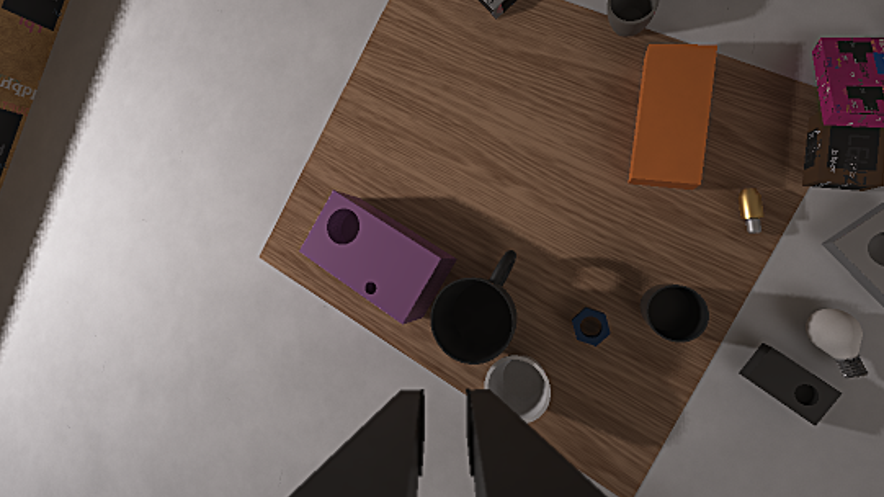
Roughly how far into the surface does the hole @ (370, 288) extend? 1.9 centimetres
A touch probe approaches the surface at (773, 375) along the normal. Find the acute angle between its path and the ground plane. 90 deg
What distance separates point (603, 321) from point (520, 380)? 10.4 centimetres
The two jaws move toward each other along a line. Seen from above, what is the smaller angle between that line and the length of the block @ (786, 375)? 37 deg
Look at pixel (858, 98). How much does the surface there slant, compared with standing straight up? 66 deg
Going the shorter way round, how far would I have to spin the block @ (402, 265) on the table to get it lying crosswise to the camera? 31 deg
